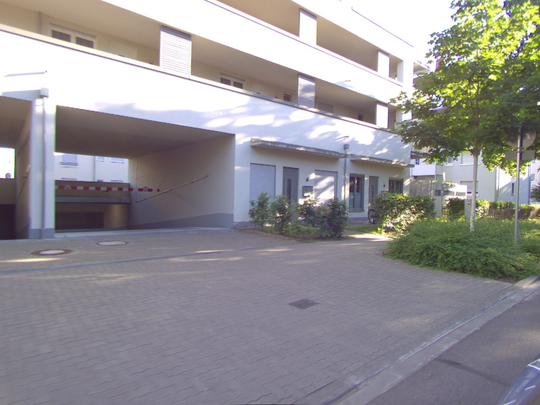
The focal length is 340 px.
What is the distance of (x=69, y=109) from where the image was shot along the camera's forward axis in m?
10.0

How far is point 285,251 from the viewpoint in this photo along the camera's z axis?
8.28m

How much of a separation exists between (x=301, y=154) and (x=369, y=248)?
7.24 m

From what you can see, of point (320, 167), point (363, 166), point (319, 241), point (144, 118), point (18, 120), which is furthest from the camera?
point (363, 166)

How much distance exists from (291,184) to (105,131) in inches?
316

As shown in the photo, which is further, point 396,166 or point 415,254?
point 396,166

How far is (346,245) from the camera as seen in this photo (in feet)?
31.3

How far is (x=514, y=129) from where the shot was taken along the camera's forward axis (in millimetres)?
7804

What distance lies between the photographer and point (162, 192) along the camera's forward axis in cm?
1890

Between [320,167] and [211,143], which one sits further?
[320,167]

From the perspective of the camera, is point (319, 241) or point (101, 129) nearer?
point (319, 241)

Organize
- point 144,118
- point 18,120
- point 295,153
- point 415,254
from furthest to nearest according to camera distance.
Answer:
point 295,153
point 18,120
point 144,118
point 415,254

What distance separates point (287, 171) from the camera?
1499 cm

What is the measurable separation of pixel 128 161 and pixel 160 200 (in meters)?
6.52

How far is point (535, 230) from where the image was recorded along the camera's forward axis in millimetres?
9176

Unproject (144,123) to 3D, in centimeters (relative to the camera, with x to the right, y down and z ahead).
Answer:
(-446, -271, 1188)

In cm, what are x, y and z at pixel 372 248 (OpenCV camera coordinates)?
(272, 119, 896)

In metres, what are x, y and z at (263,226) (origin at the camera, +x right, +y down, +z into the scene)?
(-0.26, 0.87, 12.58)

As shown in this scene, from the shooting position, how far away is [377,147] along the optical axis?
19.1 meters

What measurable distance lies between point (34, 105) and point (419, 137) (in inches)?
400

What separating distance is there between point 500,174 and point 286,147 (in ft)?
90.3

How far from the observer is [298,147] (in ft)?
46.8

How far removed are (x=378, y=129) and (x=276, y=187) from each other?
27.1 ft
